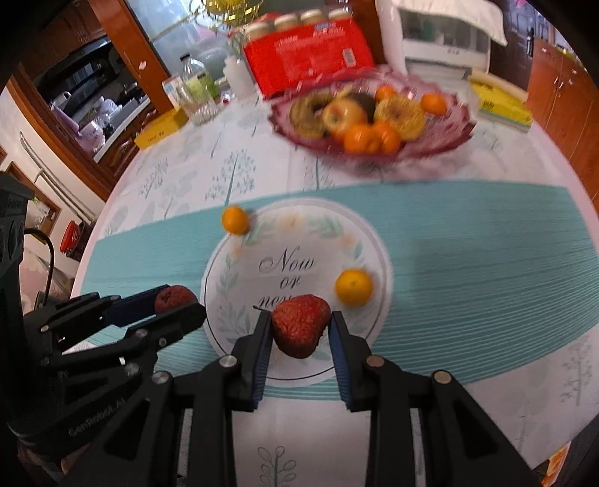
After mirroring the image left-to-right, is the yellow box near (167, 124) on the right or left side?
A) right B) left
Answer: A)
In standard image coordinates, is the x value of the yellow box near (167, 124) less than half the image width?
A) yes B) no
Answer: A)
